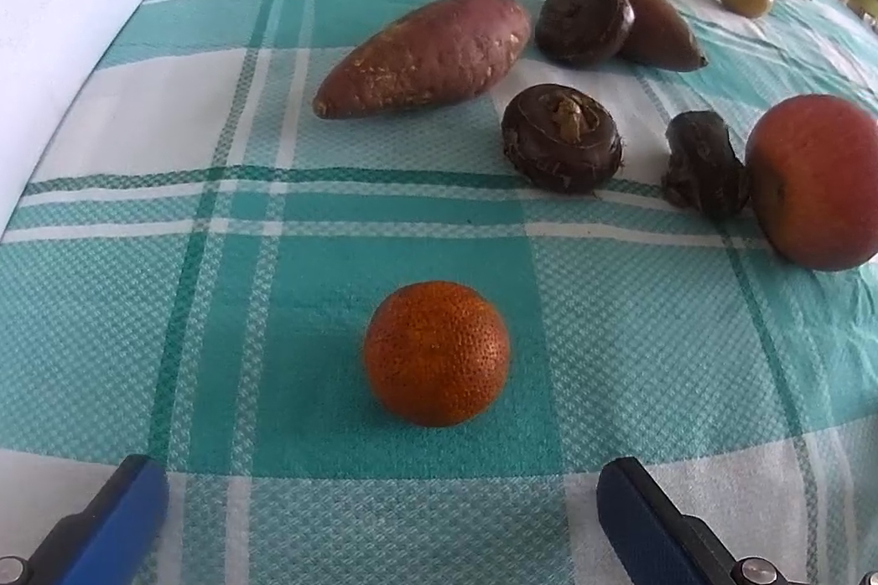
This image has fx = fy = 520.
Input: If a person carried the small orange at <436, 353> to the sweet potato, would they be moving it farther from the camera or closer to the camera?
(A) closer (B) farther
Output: (B)
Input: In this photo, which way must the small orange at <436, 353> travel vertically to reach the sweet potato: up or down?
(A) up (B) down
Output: (A)
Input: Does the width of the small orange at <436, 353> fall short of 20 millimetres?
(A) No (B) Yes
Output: (A)
